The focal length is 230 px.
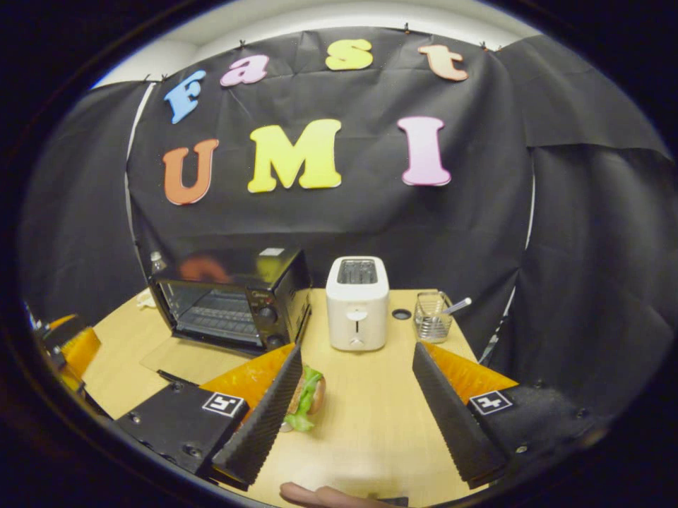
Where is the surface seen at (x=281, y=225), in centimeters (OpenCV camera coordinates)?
(-21.3, -12.0, 81.7)

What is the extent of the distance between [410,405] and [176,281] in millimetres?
520

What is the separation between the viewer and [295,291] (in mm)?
472

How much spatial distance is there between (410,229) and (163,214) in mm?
1106

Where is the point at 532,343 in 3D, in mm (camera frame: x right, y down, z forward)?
(740, 389, 568)

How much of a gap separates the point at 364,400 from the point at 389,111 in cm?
93.9

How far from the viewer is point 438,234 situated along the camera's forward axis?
753 mm

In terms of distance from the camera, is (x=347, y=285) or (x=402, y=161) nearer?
(x=347, y=285)

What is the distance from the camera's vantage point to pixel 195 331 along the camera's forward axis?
0.427m

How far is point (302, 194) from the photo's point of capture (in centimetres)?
77.8

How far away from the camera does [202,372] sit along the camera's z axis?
0.345 meters

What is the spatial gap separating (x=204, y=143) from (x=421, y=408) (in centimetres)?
118.0

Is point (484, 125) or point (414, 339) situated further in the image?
point (484, 125)

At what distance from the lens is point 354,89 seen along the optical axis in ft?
2.100

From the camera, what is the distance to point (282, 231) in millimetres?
823

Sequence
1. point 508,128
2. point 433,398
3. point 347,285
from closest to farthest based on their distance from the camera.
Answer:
point 433,398, point 347,285, point 508,128

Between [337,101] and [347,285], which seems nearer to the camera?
[347,285]

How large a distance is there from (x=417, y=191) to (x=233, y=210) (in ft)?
2.274

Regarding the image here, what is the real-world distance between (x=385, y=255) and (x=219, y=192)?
712 millimetres

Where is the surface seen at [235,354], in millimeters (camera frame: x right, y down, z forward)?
(-231, 249, 418)

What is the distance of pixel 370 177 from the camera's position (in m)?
0.733

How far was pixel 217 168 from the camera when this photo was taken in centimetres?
77.2

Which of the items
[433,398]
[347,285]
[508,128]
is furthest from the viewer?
[508,128]
